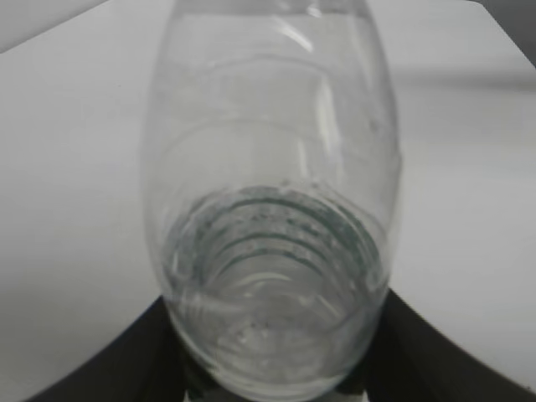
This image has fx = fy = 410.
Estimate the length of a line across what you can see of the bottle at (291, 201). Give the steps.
Actual size ≈ 15.3 cm
Edges: (143, 201), (395, 201)
Size in pixels = 395 - 143 = 252 px
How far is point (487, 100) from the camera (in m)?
0.349
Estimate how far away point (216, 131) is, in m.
0.317
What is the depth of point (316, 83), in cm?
39.2
